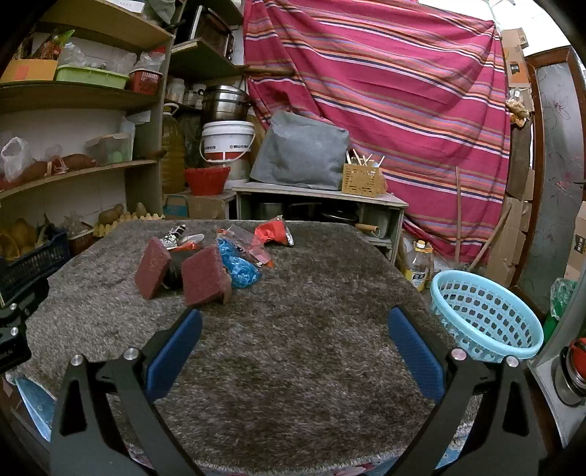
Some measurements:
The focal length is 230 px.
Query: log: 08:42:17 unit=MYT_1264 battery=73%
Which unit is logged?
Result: MYT_1264
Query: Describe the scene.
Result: A table with a dark grey fuzzy cover holds two reddish-brown blocks and several crumpled wrappers and bags. Around it are cluttered shelves, a striped pink cloth hanging on the wall and a light blue plastic basket. Black gripper parts with blue pads show at the bottom of the view.
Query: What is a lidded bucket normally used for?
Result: Storing or carrying things
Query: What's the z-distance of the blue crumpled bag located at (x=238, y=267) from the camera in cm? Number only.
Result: 33.4
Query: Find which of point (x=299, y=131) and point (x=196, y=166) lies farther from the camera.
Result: point (x=196, y=166)
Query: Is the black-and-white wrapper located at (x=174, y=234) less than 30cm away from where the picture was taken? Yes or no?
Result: No
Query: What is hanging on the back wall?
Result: It is a large pink cloth with multicoloured stripes.
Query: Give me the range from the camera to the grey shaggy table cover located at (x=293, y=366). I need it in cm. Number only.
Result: 19.8
